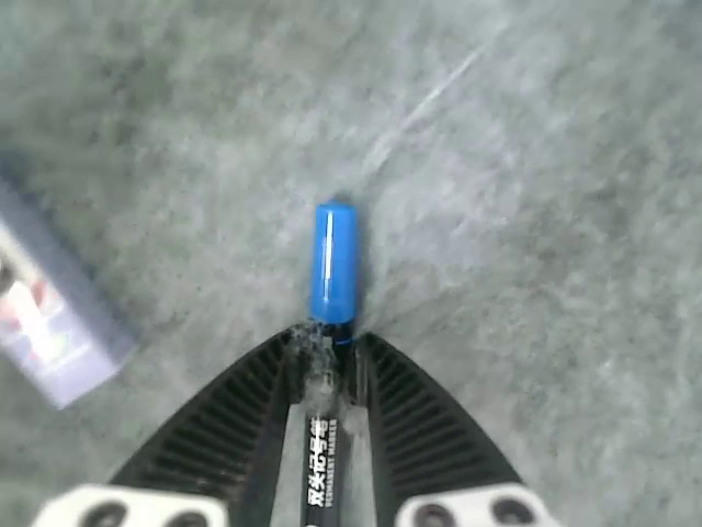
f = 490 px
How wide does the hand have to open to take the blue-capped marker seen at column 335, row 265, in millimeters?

12 millimeters

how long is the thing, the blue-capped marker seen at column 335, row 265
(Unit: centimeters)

Probably 3.2 centimeters.

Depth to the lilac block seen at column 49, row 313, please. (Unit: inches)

I'd say 4.6 inches.

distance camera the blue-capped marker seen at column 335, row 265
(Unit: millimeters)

129 millimeters from the camera.

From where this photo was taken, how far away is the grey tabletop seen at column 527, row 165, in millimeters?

The depth is 132 millimeters.

